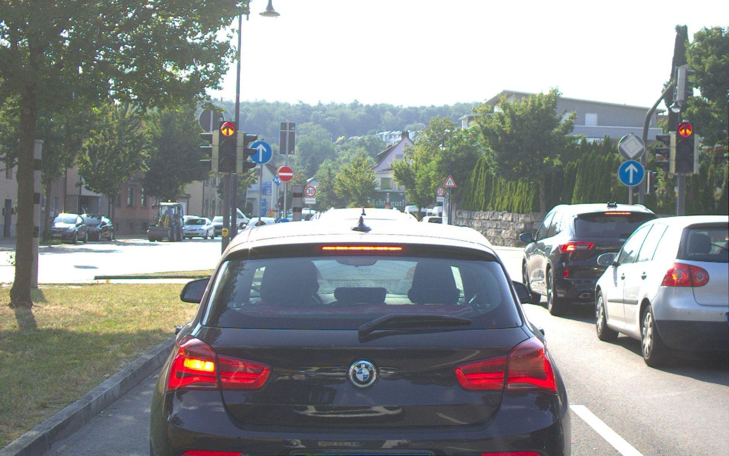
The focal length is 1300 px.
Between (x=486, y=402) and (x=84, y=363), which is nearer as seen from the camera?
(x=486, y=402)

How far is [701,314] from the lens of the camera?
1195 centimetres

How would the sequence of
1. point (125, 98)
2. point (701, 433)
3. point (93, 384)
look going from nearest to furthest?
point (701, 433)
point (93, 384)
point (125, 98)

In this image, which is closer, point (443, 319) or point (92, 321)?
point (443, 319)

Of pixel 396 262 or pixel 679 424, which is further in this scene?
pixel 679 424

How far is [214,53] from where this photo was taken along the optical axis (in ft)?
53.8

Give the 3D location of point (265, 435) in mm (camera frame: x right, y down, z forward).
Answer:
(-367, 798, 4932)

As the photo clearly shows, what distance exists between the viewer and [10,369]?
36.4 ft

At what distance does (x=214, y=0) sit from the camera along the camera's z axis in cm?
1680

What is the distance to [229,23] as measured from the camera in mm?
16899

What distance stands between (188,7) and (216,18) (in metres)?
1.15

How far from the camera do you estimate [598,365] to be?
12.9 meters

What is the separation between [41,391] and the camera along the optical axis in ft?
32.2

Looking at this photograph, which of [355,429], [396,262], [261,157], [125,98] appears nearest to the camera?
[355,429]

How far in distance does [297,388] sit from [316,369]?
11 cm

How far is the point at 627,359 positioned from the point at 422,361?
29.8 ft

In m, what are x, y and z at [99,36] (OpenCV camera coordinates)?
(-3.13, -2.21, 15.48)

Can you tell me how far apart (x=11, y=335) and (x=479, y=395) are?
33.3 feet

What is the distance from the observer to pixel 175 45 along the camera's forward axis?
1583cm

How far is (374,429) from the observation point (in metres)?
4.84

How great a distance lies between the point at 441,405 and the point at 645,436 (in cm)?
428

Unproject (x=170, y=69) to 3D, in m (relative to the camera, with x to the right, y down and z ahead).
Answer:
(-2.39, -1.91, 16.26)

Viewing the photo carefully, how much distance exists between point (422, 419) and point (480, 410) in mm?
229
